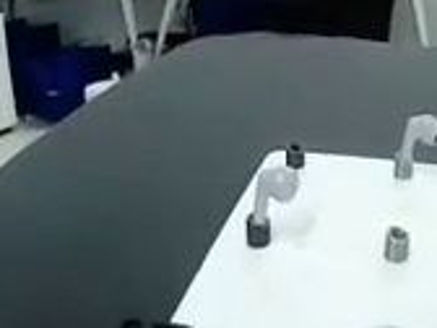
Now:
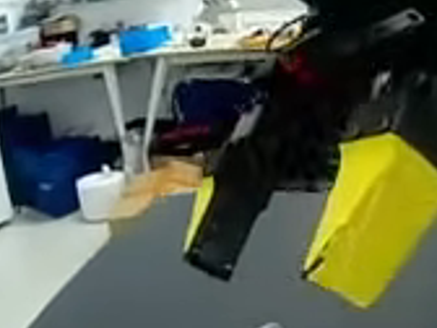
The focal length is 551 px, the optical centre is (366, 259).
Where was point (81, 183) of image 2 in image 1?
[90, 89]
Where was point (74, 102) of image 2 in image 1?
[85, 14]
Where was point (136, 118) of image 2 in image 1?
[148, 29]
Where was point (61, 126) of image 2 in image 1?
[71, 36]
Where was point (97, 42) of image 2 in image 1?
out of view
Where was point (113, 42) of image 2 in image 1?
out of view
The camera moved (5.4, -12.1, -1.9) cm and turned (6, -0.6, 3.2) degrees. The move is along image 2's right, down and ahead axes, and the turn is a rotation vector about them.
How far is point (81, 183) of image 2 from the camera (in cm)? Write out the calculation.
Match in image 1: (90, 89)
Lens distortion: too large to triangulate
Estimated depth ≈ 239.5 cm
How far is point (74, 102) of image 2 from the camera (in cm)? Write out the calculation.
Match in image 1: (85, 14)
Lens distortion: too large to triangulate
Estimated depth ≈ 283.1 cm
